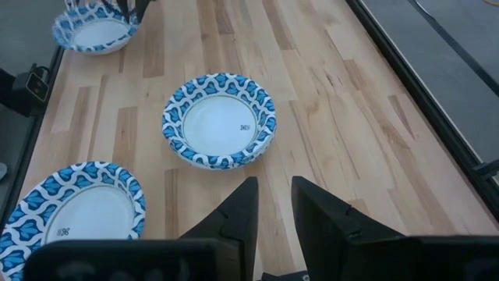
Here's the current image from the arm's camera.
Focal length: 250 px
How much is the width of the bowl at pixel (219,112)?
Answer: I'd put it at 0.180 meters.
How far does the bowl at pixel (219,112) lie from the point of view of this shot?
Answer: Somewhere near 0.466 meters.
